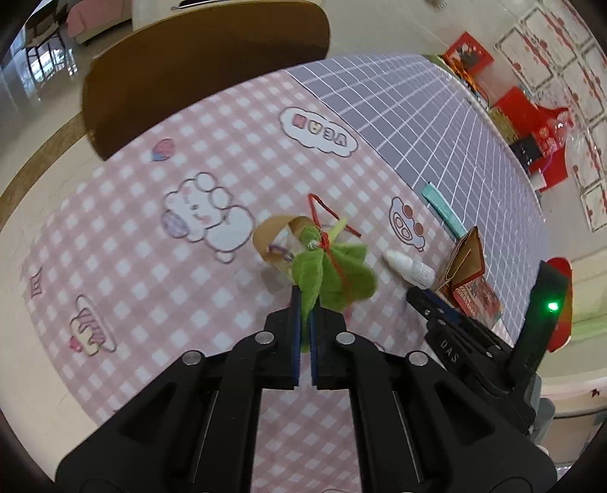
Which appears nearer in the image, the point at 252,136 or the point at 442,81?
the point at 252,136

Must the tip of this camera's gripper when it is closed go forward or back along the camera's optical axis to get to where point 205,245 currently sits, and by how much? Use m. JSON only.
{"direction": "forward", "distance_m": 0.040}

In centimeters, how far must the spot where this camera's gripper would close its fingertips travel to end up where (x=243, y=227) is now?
8.4

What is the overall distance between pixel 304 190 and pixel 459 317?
0.20 meters

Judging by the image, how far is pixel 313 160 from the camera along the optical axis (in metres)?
0.23

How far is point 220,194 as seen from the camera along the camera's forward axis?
0.612 ft

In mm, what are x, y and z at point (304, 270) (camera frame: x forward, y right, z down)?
(121, 0, 19)

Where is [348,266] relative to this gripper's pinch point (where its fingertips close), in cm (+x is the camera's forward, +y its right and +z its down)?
(0.4, 2.5, -1.6)

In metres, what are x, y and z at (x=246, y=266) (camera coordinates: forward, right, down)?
(0.178, -0.045, 0.025)

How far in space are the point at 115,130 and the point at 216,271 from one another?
189 mm

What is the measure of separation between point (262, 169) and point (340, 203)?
3.18 inches

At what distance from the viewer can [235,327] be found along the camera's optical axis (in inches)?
6.32

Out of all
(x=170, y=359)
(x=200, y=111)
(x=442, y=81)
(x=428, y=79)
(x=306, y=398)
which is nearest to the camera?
(x=170, y=359)

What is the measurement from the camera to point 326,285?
5.23 inches

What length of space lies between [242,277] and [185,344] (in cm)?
7.0

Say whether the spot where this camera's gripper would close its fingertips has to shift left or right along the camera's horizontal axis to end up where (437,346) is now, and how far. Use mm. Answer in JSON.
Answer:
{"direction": "right", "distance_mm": 88}

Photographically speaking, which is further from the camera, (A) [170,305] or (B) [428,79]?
(B) [428,79]

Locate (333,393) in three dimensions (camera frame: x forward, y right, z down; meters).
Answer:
(0.167, 0.024, 0.137)

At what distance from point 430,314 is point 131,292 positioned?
9.48 inches

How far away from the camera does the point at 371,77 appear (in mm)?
333

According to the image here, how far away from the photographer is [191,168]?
183mm

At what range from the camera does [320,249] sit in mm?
142

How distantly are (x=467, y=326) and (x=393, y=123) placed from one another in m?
0.29

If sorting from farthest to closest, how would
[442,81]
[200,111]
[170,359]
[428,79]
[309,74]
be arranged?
1. [442,81]
2. [428,79]
3. [309,74]
4. [200,111]
5. [170,359]

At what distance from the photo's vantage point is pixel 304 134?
0.24m

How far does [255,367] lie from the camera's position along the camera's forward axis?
6.3 centimetres

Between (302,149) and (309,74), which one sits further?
(309,74)
